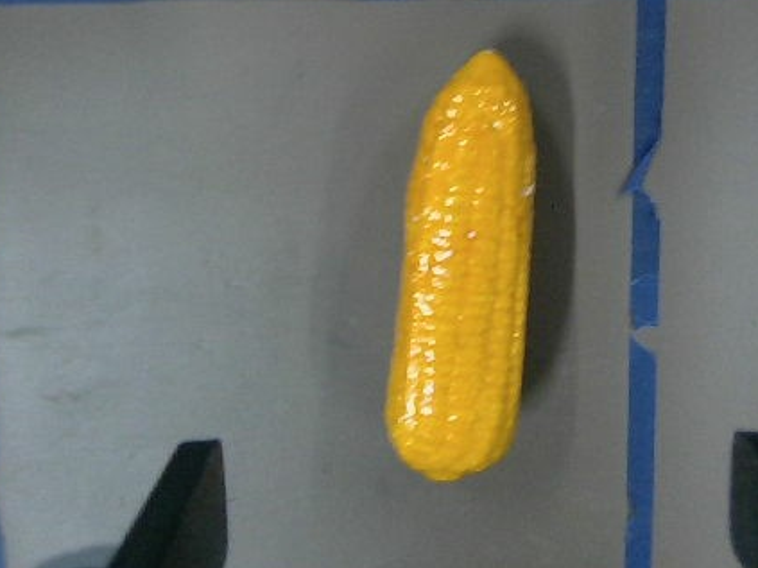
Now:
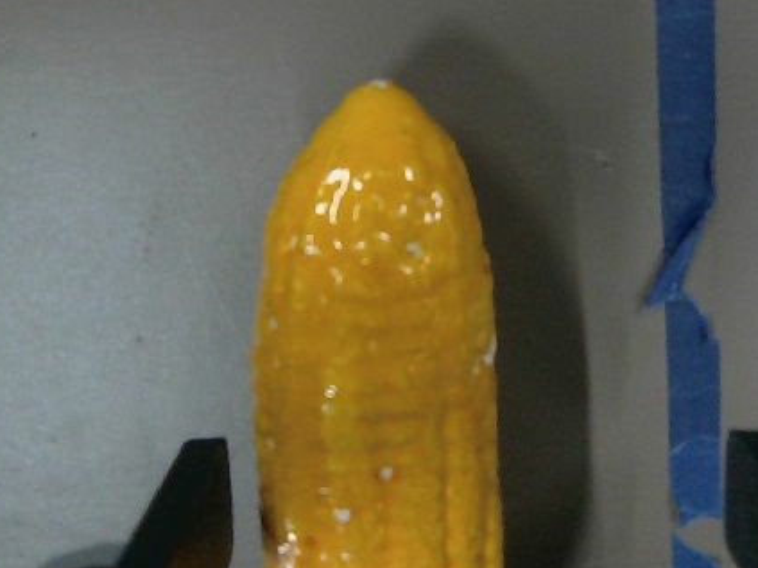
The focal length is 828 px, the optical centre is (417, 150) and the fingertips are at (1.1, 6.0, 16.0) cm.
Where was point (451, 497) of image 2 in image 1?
[502, 256]
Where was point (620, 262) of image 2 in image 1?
[605, 168]
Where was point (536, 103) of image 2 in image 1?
[567, 76]
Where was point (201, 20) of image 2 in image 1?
[400, 19]
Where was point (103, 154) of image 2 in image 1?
[338, 87]
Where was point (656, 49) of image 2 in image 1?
[635, 53]
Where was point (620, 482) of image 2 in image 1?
[596, 302]
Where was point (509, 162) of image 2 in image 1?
[547, 106]
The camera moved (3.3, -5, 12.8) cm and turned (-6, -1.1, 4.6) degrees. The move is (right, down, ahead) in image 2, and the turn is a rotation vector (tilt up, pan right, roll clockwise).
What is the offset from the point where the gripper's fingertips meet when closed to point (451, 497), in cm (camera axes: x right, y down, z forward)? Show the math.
In image 1: (502, 256)
Lens distortion: small
With the camera's turn undone = (502, 256) rotated by (6, 1.1, -4.6) degrees = (522, 161)
Shift in y = 161 - 497 = -336 px
Pixels from centre = 161 - 150 = 11 px
Depth = (focal length * move down - pixels from centre * move ahead) / shift = (828 * (-5) - 11 * 12.8) / (-336) = (-4140 - 140.8) / (-336) = -4280.8 / (-336) = 12.7 cm
Right of the camera = (x - centre x) * depth / focal length = (451 - 417) * 12.7 / 828 = 0.5 cm
Down from the camera = (y - centre y) * depth / focal length = (497 - 150) * 12.7 / 828 = 5.3 cm
Offset = (right, down, depth) - fingertips = (0.5, 5.3, 12.7) - (1.1, 6.0, 16.0) = (-0.6, -0.7, -3.3) cm
Between the fingers? maybe
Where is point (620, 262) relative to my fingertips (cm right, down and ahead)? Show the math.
In image 1: (605, 168)
Lens distortion: small
With the camera's turn undone = (605, 168) rotated by (6, 1.1, -4.6) degrees = (620, 65)
Shift in y = 65 - 262 = -197 px
Pixels from centre = 65 - 150 = -85 px
Depth = (focal length * move down - pixels from centre * move ahead) / shift = (828 * (-5) - (-85) * 12.8) / (-197) = (-4140 - (-1088)) / (-197) = -3052 / (-197) = 15.5 cm
Right of the camera = (x - centre x) * depth / focal length = (620 - 417) * 15.5 / 828 = 3.8 cm
Down from the camera = (y - centre y) * depth / focal length = (262 - 150) * 15.5 / 828 = 2.1 cm
Offset = (right, down, depth) - fingertips = (3.8, 2.1, 15.5) - (1.1, 6.0, 16.0) = (2.7, -3.9, -0.5) cm
Between the fingers? no
